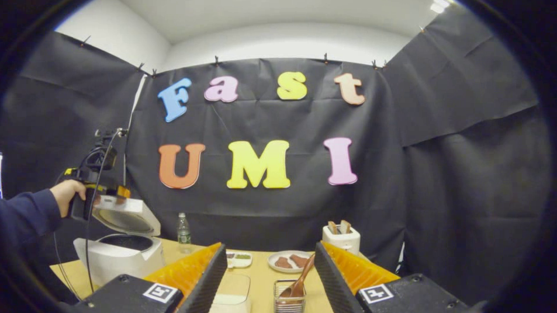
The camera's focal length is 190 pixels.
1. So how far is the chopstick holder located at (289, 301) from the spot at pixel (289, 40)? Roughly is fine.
2053 millimeters.
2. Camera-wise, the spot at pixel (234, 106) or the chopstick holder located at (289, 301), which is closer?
The chopstick holder located at (289, 301).
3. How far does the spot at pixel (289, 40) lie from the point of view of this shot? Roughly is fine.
1498 millimeters.
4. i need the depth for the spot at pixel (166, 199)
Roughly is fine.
969 millimeters.
